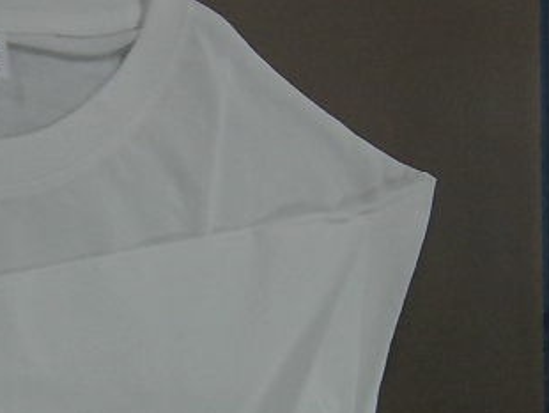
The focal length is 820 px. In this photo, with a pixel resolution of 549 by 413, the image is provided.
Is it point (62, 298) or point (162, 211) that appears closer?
point (62, 298)

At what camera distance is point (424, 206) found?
49.0cm

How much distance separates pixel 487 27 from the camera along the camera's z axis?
0.575 meters

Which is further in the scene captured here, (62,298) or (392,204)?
(392,204)

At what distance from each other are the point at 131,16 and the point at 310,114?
0.380 ft

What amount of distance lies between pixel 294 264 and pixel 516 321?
0.189m

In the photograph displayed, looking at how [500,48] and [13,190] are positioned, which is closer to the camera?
[13,190]

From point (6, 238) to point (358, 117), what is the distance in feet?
0.743

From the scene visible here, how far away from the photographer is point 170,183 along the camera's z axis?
393 mm

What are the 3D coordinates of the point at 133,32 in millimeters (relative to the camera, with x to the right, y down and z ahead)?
(-66, -82, 392)

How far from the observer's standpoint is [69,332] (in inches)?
13.61

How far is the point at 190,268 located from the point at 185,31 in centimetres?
11.7

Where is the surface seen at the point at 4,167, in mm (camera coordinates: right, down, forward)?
(-114, -17, 340)

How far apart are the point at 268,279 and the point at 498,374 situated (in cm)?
19.1

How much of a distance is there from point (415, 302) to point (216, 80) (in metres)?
0.177

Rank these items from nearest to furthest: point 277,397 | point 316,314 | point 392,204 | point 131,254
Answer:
point 131,254 < point 277,397 < point 316,314 < point 392,204

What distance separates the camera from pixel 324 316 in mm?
437

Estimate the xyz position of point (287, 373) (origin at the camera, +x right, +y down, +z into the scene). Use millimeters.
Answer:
(7, 84, 414)

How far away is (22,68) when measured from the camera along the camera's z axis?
355 mm

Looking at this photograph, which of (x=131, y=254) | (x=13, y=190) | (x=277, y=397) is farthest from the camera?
(x=277, y=397)

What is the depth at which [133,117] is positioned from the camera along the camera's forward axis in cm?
38.5

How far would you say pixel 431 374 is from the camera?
0.490 m

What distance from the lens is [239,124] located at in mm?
426
